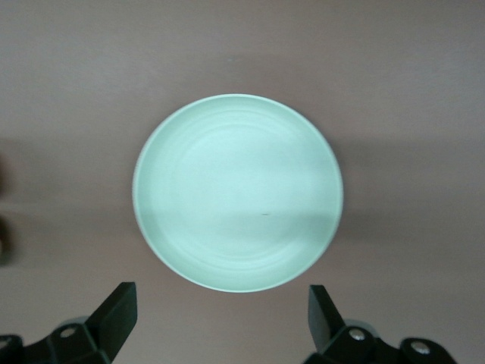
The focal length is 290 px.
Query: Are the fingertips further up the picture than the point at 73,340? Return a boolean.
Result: True.
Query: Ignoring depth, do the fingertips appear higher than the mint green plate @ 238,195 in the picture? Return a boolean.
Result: False.
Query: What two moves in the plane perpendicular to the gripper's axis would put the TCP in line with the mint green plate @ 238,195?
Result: The gripper should go 0.2 inches right and 1.0 inches up.
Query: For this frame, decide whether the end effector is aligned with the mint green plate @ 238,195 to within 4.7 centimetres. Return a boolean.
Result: true
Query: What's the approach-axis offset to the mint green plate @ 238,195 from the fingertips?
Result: Estimated 7.1 inches.
